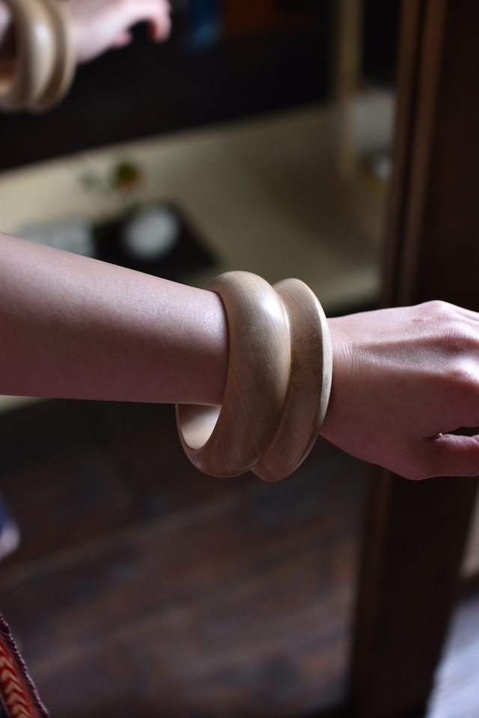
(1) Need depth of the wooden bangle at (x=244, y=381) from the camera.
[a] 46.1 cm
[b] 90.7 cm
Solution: a
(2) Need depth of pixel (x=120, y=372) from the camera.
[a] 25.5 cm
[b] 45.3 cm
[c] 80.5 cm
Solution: b
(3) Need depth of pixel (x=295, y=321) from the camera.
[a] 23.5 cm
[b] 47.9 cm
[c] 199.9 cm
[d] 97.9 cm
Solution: b
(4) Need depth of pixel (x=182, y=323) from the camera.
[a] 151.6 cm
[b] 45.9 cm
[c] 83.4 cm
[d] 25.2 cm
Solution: b
